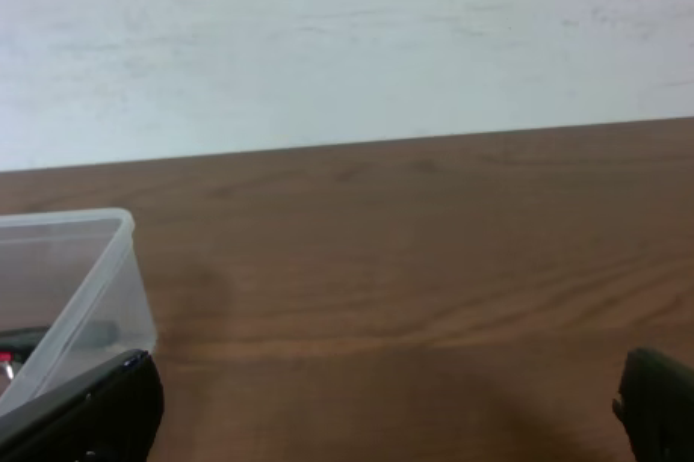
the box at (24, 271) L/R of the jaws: left
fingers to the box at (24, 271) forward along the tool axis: 201 mm
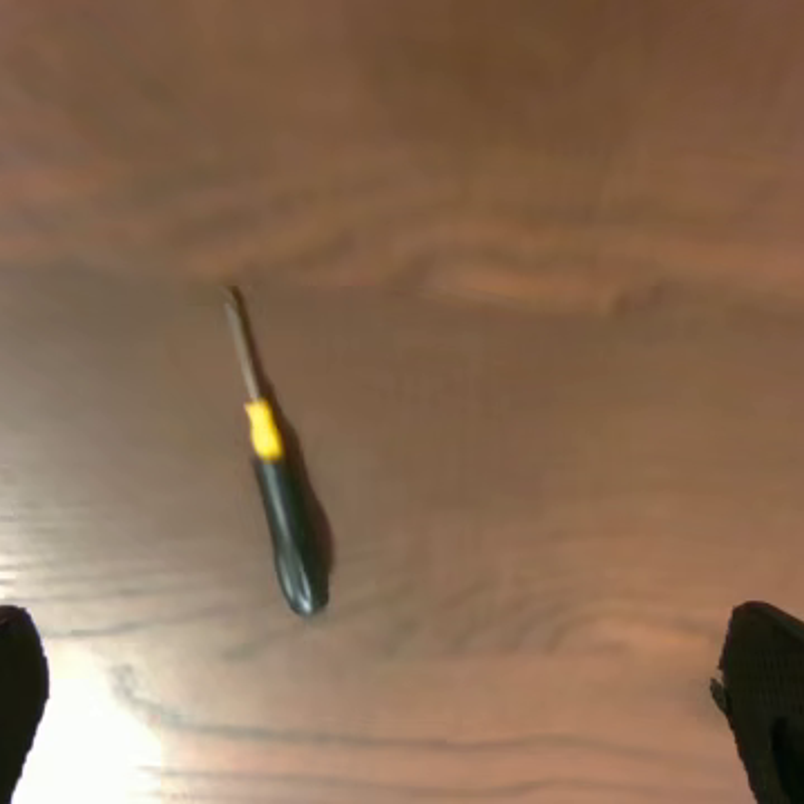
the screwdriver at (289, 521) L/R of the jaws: left
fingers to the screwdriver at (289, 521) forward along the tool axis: 197 mm
